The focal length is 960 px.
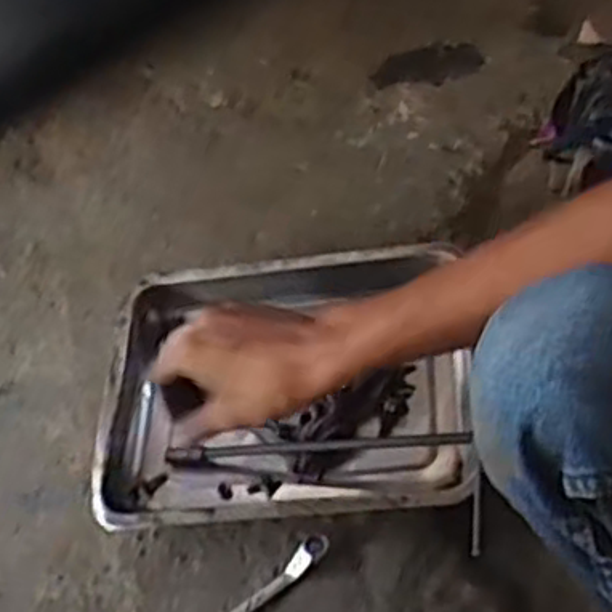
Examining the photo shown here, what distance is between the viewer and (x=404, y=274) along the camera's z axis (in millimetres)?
933

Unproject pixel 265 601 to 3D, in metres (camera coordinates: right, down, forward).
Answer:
(-0.032, 0.244, 0.812)

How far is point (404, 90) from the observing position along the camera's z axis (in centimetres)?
113.0

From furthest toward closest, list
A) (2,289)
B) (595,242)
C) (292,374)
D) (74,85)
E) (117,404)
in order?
1. (74,85)
2. (2,289)
3. (117,404)
4. (292,374)
5. (595,242)

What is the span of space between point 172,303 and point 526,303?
1.977 feet

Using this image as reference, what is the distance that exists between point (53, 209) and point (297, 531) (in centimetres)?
53.8

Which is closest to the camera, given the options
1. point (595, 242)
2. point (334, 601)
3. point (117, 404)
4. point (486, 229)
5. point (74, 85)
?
point (595, 242)

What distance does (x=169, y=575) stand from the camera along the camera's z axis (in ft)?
2.829

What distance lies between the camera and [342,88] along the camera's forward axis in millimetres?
1170

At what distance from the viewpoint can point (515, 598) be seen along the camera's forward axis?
30.19 inches

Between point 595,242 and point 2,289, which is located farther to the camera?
point 2,289

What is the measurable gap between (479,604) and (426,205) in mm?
427

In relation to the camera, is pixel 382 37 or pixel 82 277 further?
pixel 382 37

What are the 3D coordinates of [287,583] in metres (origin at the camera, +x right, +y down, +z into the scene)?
(-0.014, 0.230, 0.813)

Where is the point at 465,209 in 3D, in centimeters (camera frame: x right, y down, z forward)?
(17.0, -10.3, 100.7)

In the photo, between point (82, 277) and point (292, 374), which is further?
point (82, 277)

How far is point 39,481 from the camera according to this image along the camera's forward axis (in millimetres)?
945

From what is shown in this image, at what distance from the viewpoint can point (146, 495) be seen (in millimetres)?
899

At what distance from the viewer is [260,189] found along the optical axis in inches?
42.16

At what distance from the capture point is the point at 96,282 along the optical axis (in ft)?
3.515

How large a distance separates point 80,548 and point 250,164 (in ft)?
1.436

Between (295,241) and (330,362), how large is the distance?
46.7 centimetres

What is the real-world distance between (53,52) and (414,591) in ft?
2.966
